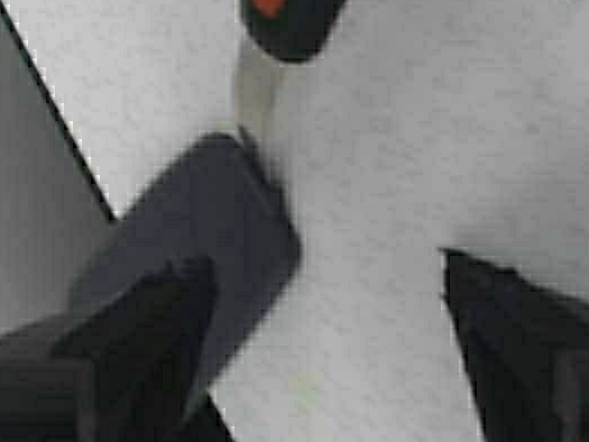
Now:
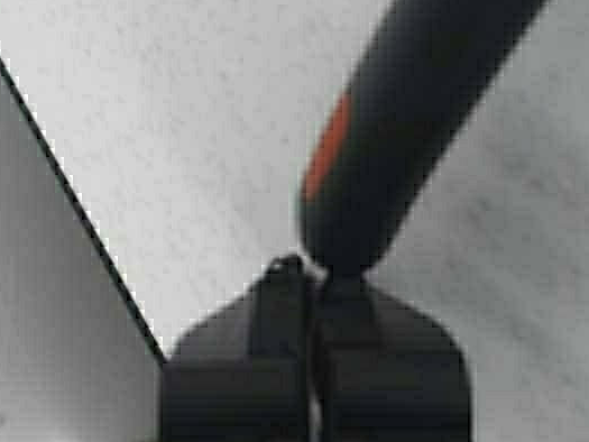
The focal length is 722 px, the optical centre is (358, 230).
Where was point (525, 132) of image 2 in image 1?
out of view
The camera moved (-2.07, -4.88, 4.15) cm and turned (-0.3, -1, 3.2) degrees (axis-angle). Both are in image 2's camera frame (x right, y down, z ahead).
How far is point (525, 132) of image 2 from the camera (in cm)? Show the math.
Same point in image 1: out of view, so can't triangulate
Depth: about 11.7 cm
